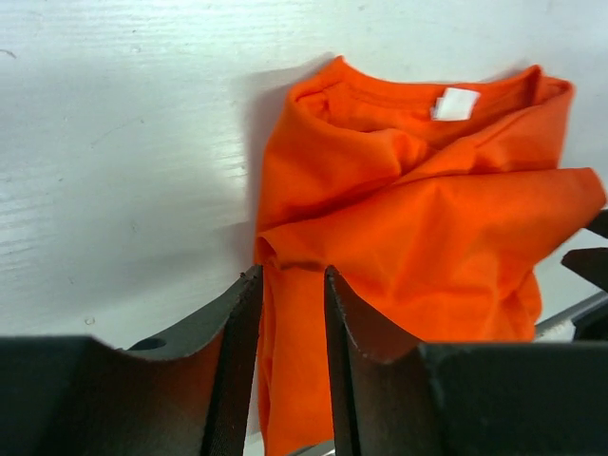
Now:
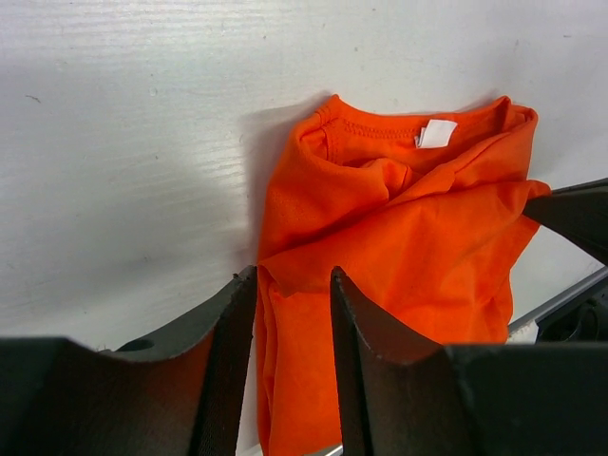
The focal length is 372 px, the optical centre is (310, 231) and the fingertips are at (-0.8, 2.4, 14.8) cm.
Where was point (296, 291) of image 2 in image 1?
[297, 267]
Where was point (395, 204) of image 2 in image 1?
[408, 181]
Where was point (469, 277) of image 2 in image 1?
[491, 265]
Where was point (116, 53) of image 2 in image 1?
[94, 6]
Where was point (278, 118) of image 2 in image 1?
[275, 82]
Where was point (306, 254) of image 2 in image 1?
[307, 228]
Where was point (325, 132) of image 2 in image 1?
[327, 95]
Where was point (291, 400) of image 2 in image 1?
[289, 386]
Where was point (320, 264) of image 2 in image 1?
[322, 240]
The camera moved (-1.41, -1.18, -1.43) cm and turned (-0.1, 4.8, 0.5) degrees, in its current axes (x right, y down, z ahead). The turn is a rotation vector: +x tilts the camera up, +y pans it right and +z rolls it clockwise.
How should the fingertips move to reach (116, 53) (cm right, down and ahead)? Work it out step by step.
Match in image 1: (94, 6)
Lens distortion: small
Without the rotation = (94, 6) rotated by (0.1, -4.8, -0.5) degrees = (48, -5)
Shift in x = 48 - 116 = -68 px
Pixels from centre = 48 - 310 = -262 px
Depth = (focal length * move right - pixels from centre * move ahead) / shift = (372 * (-1.41) - (-262) * (-1.43)) / (-68) = (-524.52 - 374.66) / (-68) = -899.18 / (-68) = 13.2 cm
Right of the camera = (x - centre x) * depth / focal length = (116 - 310) * 13.2 / 372 = -6.9 cm
Down from the camera = (y - centre y) * depth / focal length = (53 - 231) * 13.2 / 372 = -6.3 cm
From the fingertips = (right, down, depth) - fingertips = (-6.9, -6.3, 13.2) - (-0.8, 2.4, 14.8) = (-6.1, -8.7, -1.6) cm
Between the fingers? no
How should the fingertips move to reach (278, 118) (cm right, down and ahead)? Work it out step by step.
Match in image 1: (275, 82)
Lens distortion: small
Without the rotation = (275, 82) rotated by (0.1, -4.8, -0.5) degrees = (242, 80)
Shift in y = 80 - 118 = -38 px
Pixels from centre = 80 - 231 = -151 px
Depth = (focal length * move down - pixels from centre * move ahead) / shift = (372 * (-1.18) - (-151) * (-1.43)) / (-38) = (-438.96 - 215.93) / (-38) = -654.89 / (-38) = 17.2 cm
Right of the camera = (x - centre x) * depth / focal length = (278 - 310) * 17.2 / 372 = -1.5 cm
Down from the camera = (y - centre y) * depth / focal length = (118 - 231) * 17.2 / 372 = -5.2 cm
From the fingertips = (right, down, depth) - fingertips = (-1.5, -5.2, 17.2) - (-0.8, 2.4, 14.8) = (-0.7, -7.6, 2.4) cm
Between the fingers? no
